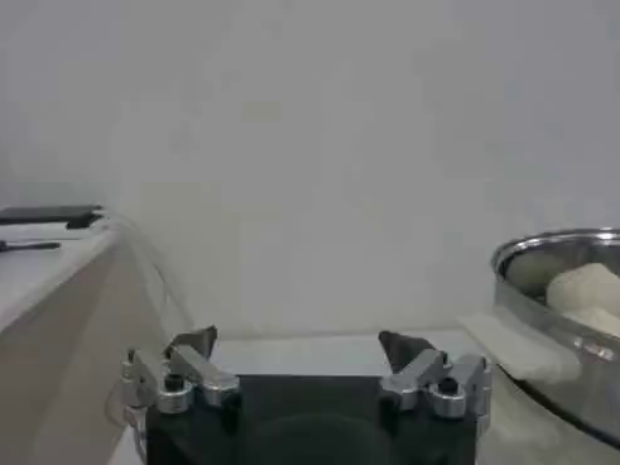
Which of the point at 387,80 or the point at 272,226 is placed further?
the point at 272,226

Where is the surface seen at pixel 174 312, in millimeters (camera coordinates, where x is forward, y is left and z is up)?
(700, 233, -138)

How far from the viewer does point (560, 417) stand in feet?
1.010

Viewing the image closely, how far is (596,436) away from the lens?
288 millimetres

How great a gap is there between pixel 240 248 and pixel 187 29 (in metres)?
0.336

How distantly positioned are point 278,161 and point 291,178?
3.3 cm

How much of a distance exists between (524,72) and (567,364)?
1.542 ft

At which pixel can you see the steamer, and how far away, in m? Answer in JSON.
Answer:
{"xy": [604, 343], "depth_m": 0.273}

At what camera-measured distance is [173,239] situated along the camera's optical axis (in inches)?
26.23

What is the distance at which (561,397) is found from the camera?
30.4 centimetres

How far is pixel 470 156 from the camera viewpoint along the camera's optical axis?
64.3cm

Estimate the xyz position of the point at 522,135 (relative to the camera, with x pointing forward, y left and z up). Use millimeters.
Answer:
(636, -311, 142)

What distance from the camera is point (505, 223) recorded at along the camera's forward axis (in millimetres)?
671

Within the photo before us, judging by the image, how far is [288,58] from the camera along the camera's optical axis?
60.2cm

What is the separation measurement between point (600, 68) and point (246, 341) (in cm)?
66.4

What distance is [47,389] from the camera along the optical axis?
0.738 meters

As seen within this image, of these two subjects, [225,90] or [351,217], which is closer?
[225,90]

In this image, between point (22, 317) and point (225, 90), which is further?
point (22, 317)
